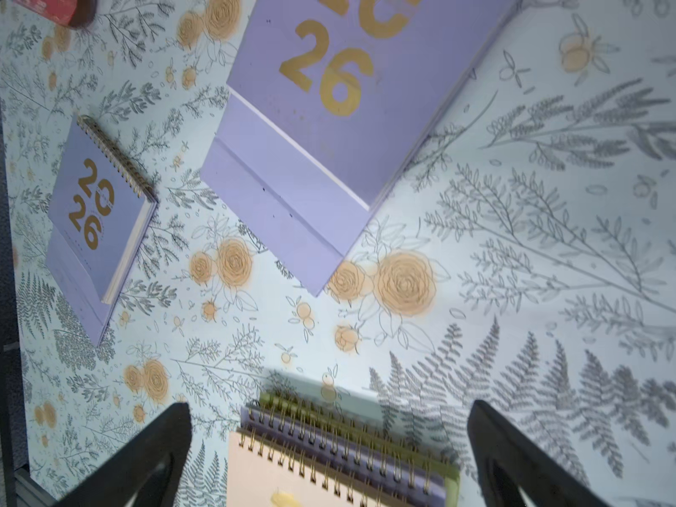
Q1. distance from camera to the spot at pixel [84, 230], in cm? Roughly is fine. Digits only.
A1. 31

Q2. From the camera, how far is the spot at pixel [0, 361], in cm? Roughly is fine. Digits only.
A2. 46

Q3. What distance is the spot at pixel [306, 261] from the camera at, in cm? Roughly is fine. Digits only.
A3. 21

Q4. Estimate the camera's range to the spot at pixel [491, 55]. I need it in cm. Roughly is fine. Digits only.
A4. 16

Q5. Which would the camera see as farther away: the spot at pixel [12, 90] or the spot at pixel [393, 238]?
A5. spot at pixel [12, 90]

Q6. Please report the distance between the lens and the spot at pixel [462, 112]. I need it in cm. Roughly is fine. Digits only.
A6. 17

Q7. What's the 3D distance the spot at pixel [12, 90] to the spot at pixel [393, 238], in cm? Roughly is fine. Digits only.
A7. 58

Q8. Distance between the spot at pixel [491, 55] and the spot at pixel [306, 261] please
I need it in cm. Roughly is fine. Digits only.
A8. 16

